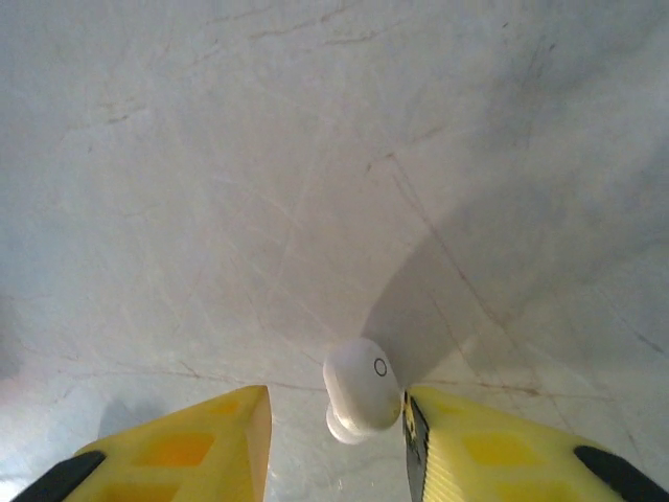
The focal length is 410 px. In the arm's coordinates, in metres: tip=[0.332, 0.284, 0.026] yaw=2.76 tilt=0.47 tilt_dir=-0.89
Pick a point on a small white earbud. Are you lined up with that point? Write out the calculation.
Small white earbud: pixel (363, 395)
Spot straight below the gripper: (336, 407)
Offset right in the picture ~ 0.007 m
Offset up in the picture ~ 0.005 m
Picture right, in the arm's axes = (cos(yaw), sin(yaw)) = (cos(2.76), sin(2.76)) = (-0.928, 0.372)
Picture up, in the arm's axes = (-sin(yaw), cos(yaw)) = (-0.372, -0.928)
Move = offset right * picture right + offset up * picture up = 0.007 * (-0.928, 0.372) + 0.005 * (-0.372, -0.928) = (-0.008, -0.002) m
Goal = tip + move = (0.332, 0.284) + (-0.008, -0.002) = (0.324, 0.282) m
Length of the move = sqrt((-0.008)**2 + (-0.002)**2) = 0.008 m
Lined up (within 0.02 m)? 0.008 < 0.02, so yes
